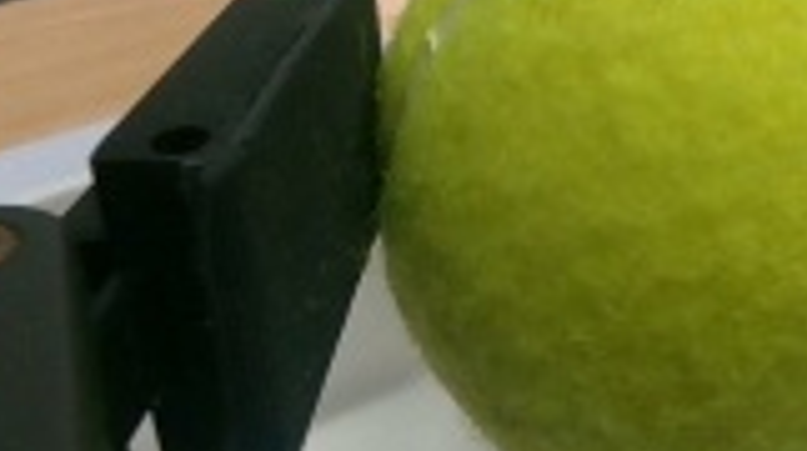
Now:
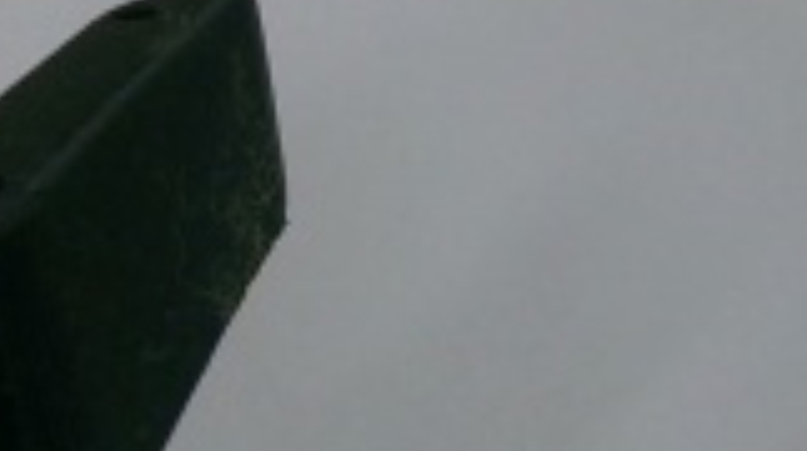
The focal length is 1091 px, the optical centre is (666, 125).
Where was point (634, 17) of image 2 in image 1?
out of view
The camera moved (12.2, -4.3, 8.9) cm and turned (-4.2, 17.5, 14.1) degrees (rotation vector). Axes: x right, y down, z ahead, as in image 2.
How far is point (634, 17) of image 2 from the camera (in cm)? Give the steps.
Same point in image 1: out of view, so can't triangulate
Estimated depth ≈ 32.2 cm
